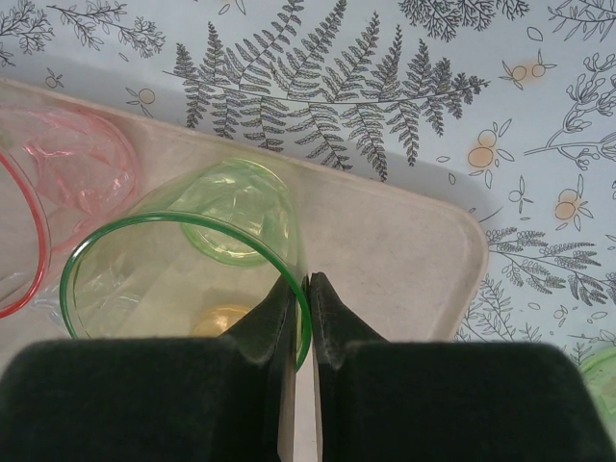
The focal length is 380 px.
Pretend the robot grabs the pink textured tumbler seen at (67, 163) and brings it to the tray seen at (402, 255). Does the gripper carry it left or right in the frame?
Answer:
Right.
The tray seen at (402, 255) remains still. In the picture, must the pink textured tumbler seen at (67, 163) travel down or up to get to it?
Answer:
Down.
